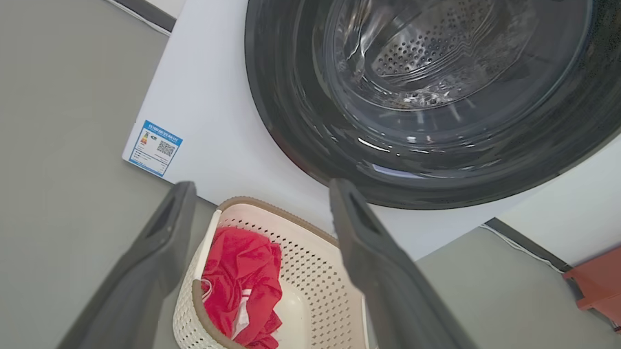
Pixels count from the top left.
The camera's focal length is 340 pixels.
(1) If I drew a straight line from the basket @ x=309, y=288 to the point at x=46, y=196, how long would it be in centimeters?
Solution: 48.1
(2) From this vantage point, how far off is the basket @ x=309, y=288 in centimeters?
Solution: 66.2
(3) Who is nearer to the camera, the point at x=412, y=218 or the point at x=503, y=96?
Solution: point at x=503, y=96
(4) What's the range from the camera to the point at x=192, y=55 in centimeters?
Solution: 43.1
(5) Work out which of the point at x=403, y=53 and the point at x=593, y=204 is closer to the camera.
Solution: point at x=403, y=53
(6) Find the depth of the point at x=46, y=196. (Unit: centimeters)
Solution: 48.6
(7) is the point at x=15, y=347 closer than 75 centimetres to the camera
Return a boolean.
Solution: True
